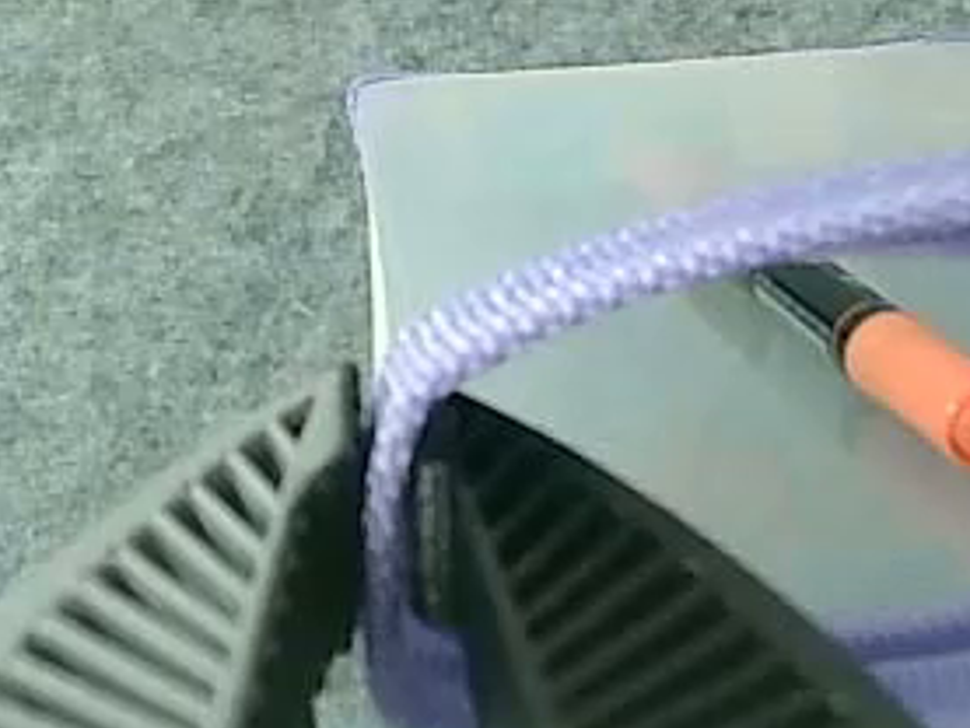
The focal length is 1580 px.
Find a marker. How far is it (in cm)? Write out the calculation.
Location: (884, 348)
Endpoints: (866, 392), (920, 319)
Size in the image = √((920 - 866)² + (392 - 319)²) = 91 px
Actual size ≈ 1.6 cm
Distance = focal length · actual size / size in the image = 1580 · 1.6 / 91 = 27.8 cm
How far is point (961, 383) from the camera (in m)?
0.255
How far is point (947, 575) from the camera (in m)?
0.259
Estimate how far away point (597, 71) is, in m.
0.328
